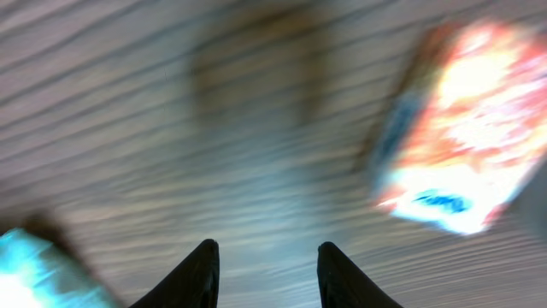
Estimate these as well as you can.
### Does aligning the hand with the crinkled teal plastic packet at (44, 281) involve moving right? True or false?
False

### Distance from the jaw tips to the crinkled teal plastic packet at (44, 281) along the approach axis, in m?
The approach-axis offset between the TCP and the crinkled teal plastic packet at (44, 281) is 0.022 m.

